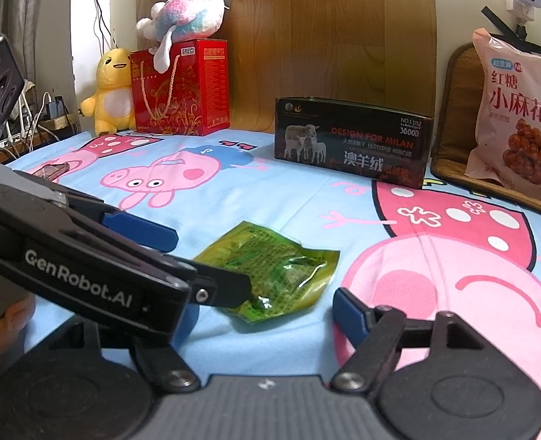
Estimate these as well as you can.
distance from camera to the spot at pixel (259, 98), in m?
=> 0.573 metres
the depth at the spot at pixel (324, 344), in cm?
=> 13.4 centimetres
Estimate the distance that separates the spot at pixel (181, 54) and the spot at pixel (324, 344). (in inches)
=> 21.6 inches
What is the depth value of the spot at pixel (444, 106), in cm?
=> 40.3 centimetres
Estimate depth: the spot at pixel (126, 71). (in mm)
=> 538 millimetres
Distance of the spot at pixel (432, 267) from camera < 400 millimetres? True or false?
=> True
